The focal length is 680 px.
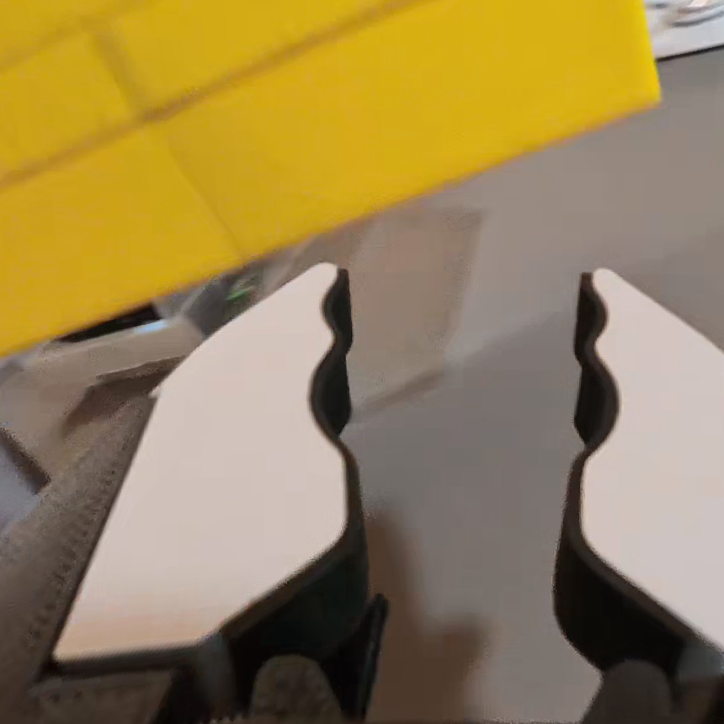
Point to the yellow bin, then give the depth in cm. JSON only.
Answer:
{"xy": [219, 64], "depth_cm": 18.9}

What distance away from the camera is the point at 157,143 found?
0.204m

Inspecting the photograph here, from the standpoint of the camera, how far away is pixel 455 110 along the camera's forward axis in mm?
191

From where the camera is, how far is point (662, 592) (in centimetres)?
6.7

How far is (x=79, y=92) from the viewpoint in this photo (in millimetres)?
196

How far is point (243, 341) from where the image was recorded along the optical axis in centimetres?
10.9

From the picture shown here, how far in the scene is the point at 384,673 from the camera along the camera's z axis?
0.254 meters

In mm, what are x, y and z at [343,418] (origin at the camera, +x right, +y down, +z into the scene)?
(-2, 9, 117)

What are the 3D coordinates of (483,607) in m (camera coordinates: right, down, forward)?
(0.047, 0.087, 0.247)

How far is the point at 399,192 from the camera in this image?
20.7 cm

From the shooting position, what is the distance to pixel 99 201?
8.51 inches
